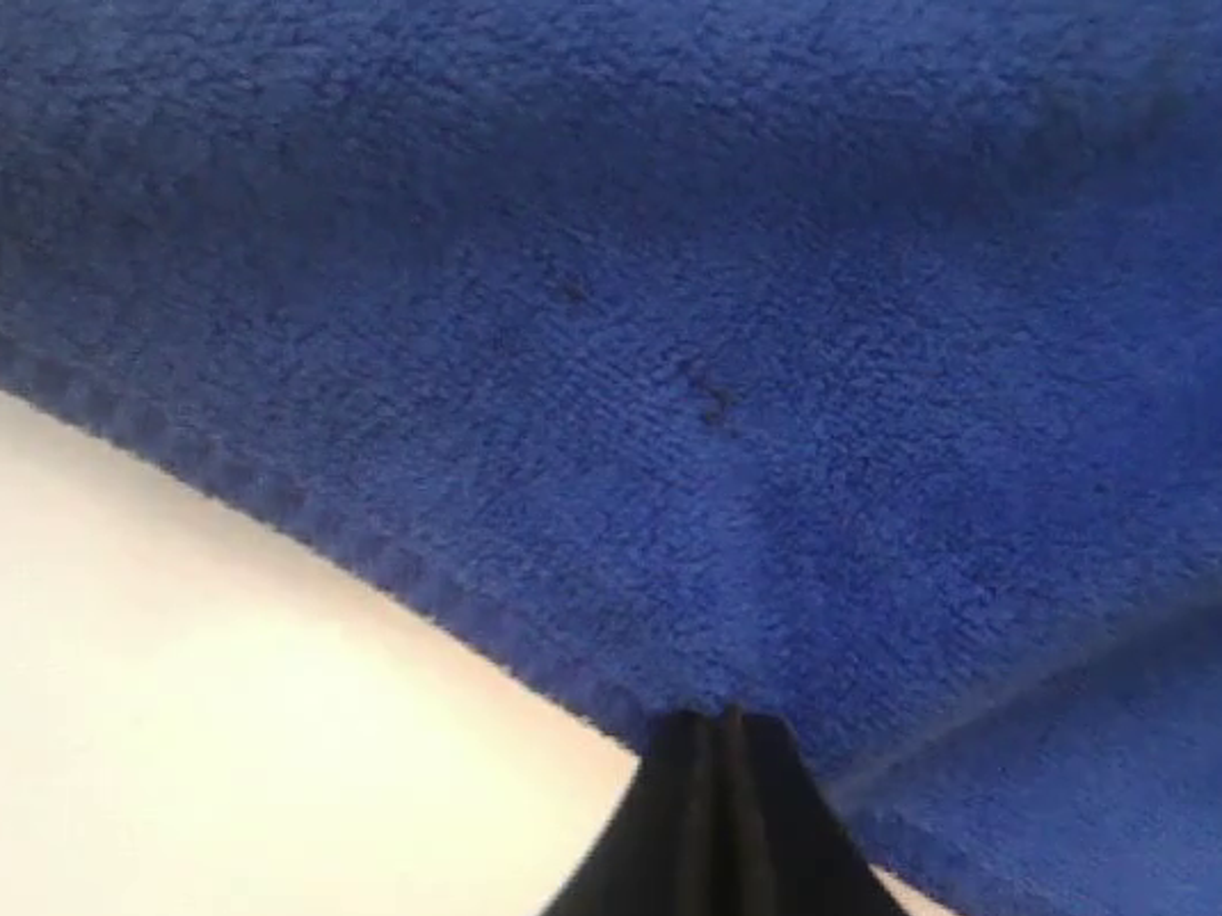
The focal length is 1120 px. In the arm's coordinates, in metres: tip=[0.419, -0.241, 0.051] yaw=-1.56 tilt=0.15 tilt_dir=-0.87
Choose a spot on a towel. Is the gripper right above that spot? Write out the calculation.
Towel: pixel (777, 346)
Spot straight below the gripper: (700, 729)
Offset right in the picture ~ 0.008 m
Offset up in the picture ~ 0.046 m
Picture right, in the arm's axes = (cos(yaw), sin(yaw)) = (cos(-1.56), sin(-1.56)) = (0.011, -1.000)
Picture up, in the arm's axes = (-sin(yaw), cos(yaw)) = (1.000, 0.011)
Move = offset right * picture right + offset up * picture up = 0.008 * (0.011, -1.000) + 0.046 * (1.000, 0.011) = (0.046, -0.007) m
Target = tip + move = (0.419, -0.241) + (0.046, -0.007) = (0.465, -0.248) m
Distance to move = sqrt(0.046**2 + (-0.007)**2) = 0.047 m
Lined up (within 0.02 m)? 0.047 >= 0.02, so no
